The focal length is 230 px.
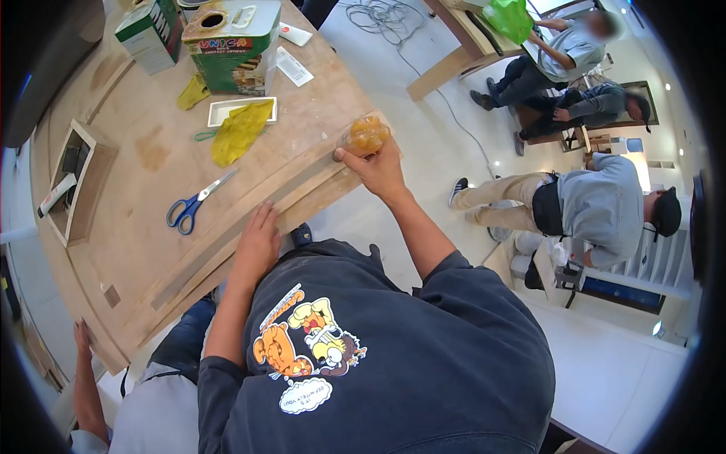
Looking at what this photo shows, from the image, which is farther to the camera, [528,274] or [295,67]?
[528,274]

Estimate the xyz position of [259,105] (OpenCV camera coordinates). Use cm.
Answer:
(-21.4, -27.7, 43.7)

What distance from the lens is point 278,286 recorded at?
0.330 metres

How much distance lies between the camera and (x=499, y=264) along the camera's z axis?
68.49 inches

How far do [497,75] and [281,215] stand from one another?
7.971 ft

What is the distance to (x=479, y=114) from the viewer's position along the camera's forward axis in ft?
5.439

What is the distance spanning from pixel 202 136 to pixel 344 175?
0.352 m

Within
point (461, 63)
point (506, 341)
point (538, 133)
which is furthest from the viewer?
point (538, 133)

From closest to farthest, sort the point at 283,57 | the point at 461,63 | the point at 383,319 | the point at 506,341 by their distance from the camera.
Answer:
the point at 506,341 → the point at 383,319 → the point at 283,57 → the point at 461,63

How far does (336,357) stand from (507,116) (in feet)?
8.592

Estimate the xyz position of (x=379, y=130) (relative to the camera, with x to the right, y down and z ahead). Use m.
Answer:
(0.036, -0.144, 0.320)

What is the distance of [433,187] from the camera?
1.563 meters

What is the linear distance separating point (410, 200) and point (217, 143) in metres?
0.432

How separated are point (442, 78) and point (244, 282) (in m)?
1.588

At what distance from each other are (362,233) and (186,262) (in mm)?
1073

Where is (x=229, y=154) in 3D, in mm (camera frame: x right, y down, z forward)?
(-278, -164, 444)

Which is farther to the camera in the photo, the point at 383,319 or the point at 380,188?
the point at 380,188

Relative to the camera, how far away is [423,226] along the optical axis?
382 mm

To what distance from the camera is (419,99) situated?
145.9 cm

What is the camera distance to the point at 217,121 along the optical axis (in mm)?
430

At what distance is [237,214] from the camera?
44.8 centimetres

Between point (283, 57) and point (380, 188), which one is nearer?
point (380, 188)

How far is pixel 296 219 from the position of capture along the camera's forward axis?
0.514 meters
